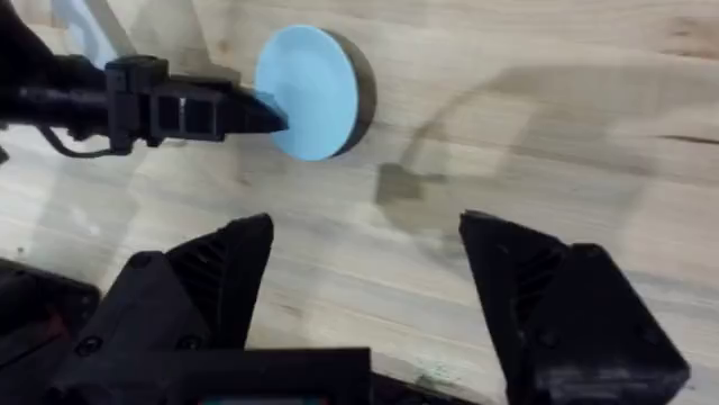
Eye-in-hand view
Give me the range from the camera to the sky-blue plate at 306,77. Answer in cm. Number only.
36.3
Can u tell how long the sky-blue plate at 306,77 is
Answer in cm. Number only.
11.6
